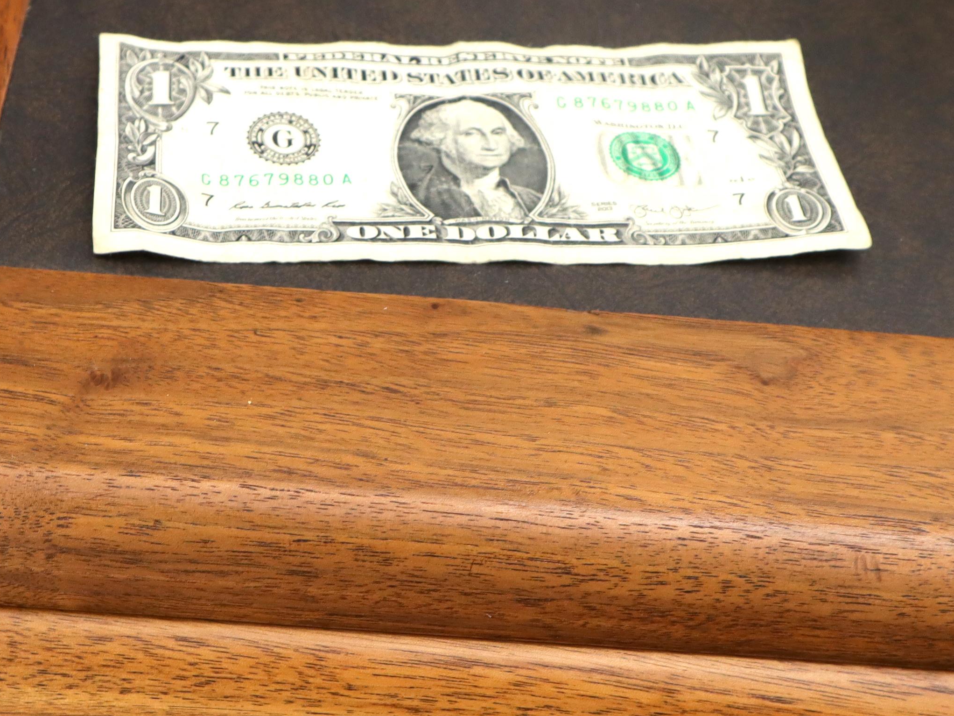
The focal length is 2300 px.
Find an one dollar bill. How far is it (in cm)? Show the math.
Position in the image: (460, 152)
Opposite edges: (103, 146), (834, 163)
Apparent size = sqrt((834 - 103)^2 + (163 - 146)^2) = 731 px
Physical size: about 15.5 cm
Depth = focal length * physical size / apparent size = 2300 * 15.5 / 731 = 48.8 cm
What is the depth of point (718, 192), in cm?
48.8
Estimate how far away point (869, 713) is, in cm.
42.7
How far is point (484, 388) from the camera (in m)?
0.442
